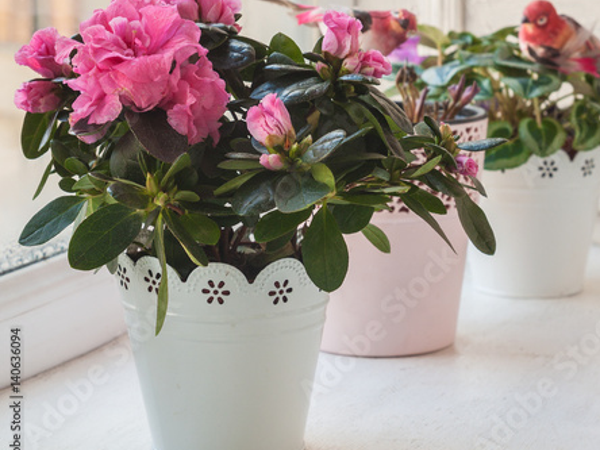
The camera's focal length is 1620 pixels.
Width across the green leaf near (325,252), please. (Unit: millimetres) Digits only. 26
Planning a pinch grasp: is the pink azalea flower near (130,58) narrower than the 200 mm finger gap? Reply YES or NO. YES
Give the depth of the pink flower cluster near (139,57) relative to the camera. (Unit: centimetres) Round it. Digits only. 91
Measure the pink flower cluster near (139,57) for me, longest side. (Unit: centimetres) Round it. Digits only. 14
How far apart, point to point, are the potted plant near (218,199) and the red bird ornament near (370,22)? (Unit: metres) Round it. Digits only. 0.33
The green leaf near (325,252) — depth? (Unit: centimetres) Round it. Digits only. 95
